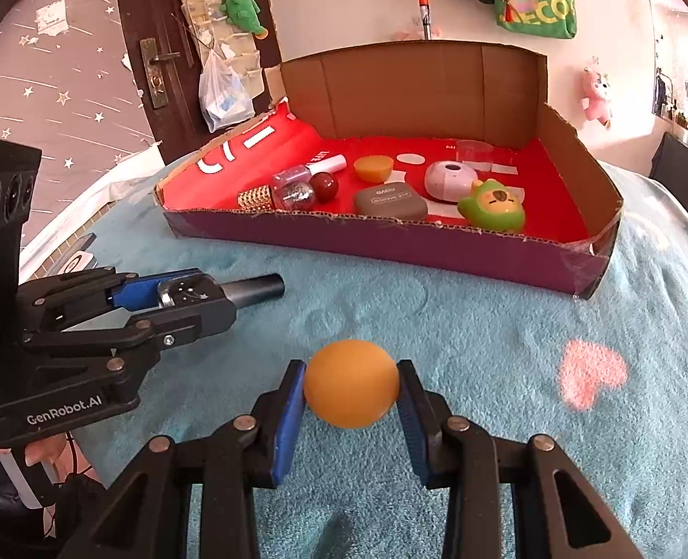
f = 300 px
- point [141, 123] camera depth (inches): 23
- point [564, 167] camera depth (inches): 7
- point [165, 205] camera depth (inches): 9
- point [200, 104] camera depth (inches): 32
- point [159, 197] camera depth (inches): 9
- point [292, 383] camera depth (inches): 4
